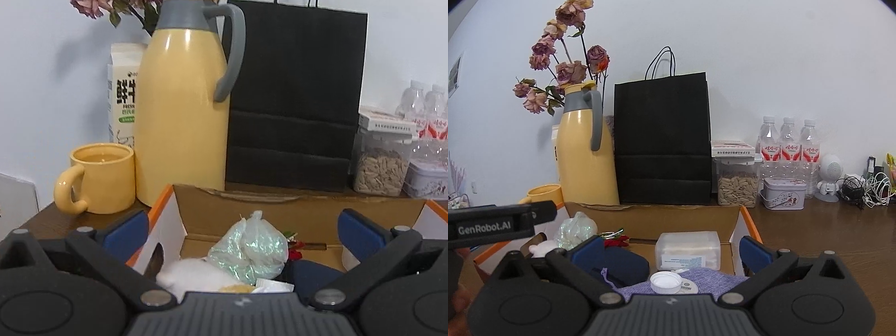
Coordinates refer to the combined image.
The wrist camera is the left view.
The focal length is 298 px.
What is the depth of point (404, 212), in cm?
33.4
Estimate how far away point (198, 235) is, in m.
0.342
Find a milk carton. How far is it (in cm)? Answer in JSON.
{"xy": [122, 95], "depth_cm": 45.6}
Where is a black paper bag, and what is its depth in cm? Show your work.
Pixel: (293, 99)
Edges: (286, 188), (300, 6)
Apparent size = sqrt((300 - 286)**2 + (188 - 6)**2) = 183 px
True size ~ 32.7 cm
Depth = focal length * true size / apparent size = 298 * 32.7 / 183 = 53.2 cm
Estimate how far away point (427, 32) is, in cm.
55.5
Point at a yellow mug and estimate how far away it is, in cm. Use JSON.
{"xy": [99, 179], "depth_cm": 35.7}
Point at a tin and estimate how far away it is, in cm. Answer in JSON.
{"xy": [430, 183], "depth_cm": 49.1}
